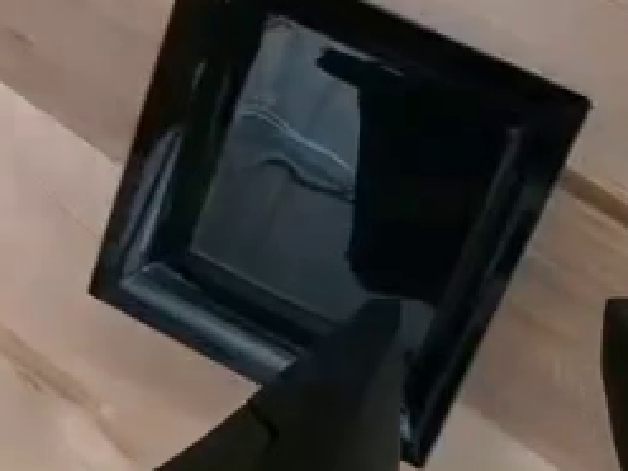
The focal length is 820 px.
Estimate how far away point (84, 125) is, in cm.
15.3
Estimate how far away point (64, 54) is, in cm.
15.1
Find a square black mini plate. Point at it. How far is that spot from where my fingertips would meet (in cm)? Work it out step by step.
Where the fingertips would meet: pixel (516, 326), depth ≈ 10.9 cm
Square black mini plate: pixel (350, 153), depth ≈ 13.2 cm
Ahead = object depth - fingertip depth = 13.2 - 10.9 = 2.3 cm
Right of the fingertips ≈ -2.4 cm
Down from the fingertips ≈ -2.4 cm
Distance = √(ahead² + right² + down²) = √(2.3² + (-2.4)² + (-2.4)²) = 4.1 cm
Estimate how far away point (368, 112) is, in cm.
13.0
